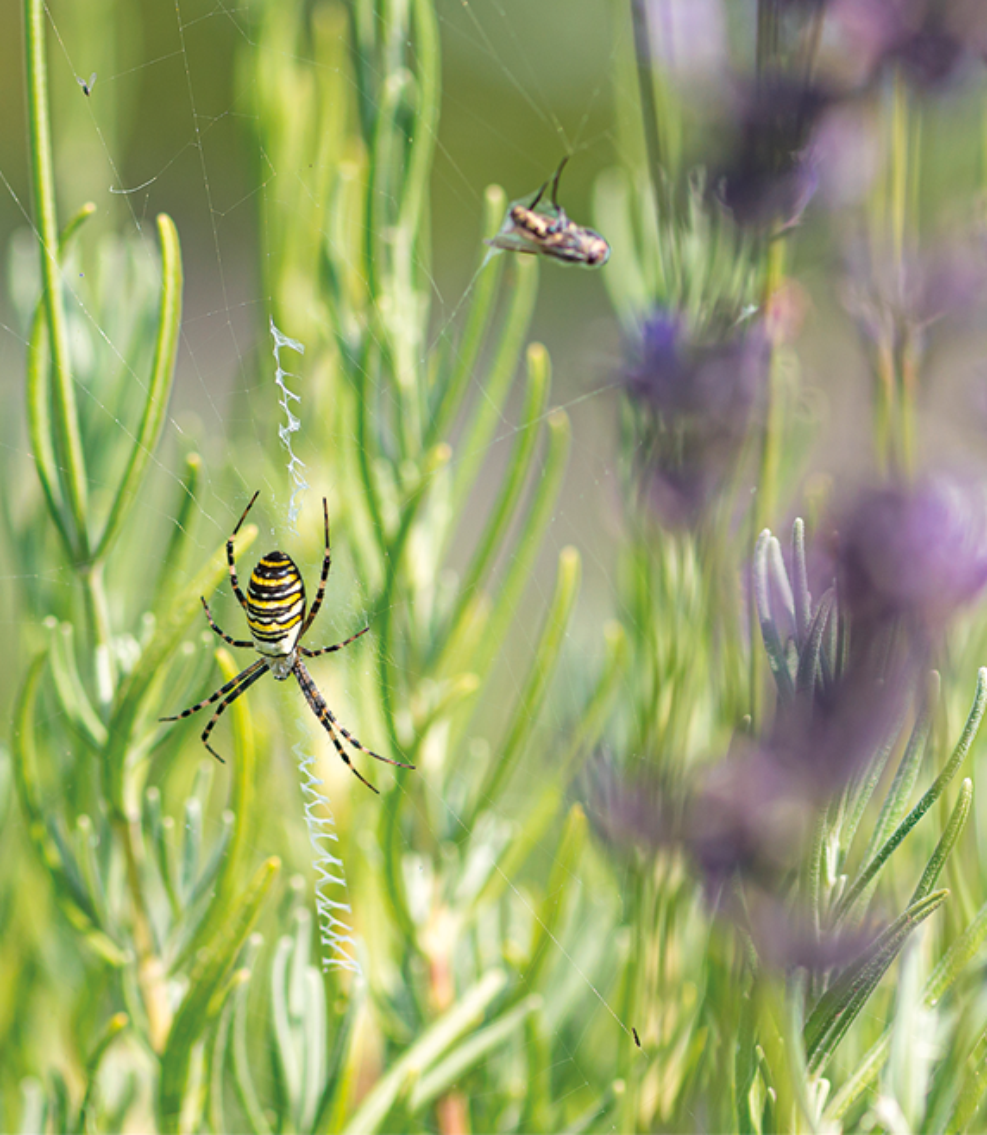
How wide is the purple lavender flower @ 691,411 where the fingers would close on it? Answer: 0.6 inches
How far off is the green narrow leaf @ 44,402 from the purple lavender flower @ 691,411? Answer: 3.3 inches
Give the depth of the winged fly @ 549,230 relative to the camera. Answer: 8.9 inches
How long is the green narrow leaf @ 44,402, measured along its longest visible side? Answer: 1.7 inches
